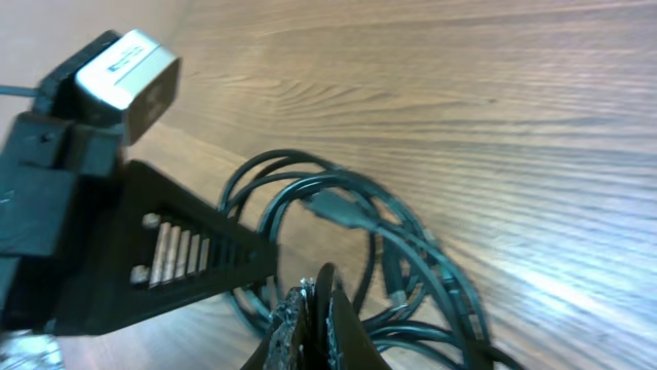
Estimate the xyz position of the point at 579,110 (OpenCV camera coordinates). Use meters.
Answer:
(0.187, -0.054, 0.243)

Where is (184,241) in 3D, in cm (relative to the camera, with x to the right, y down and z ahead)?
(-6.3, 2.6, 14.8)

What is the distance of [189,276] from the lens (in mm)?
142

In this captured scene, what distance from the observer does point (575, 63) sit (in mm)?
257

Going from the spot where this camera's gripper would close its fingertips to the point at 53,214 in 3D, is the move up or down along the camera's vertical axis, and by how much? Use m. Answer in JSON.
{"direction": "up", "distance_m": 0.026}

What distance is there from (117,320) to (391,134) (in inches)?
10.80

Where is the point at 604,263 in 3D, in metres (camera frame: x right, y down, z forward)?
(0.174, 0.050, 0.206)

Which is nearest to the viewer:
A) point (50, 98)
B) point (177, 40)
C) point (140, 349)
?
point (50, 98)

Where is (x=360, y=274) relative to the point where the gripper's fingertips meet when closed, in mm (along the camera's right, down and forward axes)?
(31, 46, 201)

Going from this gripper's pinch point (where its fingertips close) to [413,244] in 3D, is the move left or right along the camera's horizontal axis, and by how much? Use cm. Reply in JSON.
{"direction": "right", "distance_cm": 4.5}

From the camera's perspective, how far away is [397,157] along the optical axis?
318 mm

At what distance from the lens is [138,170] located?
134mm

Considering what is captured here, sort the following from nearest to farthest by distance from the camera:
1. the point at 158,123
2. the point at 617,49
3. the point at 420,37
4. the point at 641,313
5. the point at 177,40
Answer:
the point at 641,313
the point at 617,49
the point at 420,37
the point at 158,123
the point at 177,40

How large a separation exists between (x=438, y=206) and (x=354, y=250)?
0.281 feet

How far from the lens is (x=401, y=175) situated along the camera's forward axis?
309mm

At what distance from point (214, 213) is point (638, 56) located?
30.4cm

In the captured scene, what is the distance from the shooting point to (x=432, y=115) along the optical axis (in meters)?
0.313

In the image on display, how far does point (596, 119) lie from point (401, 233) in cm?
18.2

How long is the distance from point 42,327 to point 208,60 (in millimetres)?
613

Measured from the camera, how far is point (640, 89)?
22.7 centimetres

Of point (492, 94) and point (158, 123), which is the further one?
point (158, 123)

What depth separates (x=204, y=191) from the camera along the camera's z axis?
1.583 ft

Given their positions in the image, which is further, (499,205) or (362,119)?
(362,119)

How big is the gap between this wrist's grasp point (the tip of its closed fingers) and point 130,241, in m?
0.082

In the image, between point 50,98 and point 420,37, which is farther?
point 420,37

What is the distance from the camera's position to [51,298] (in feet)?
0.358

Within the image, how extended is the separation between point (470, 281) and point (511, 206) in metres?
0.064
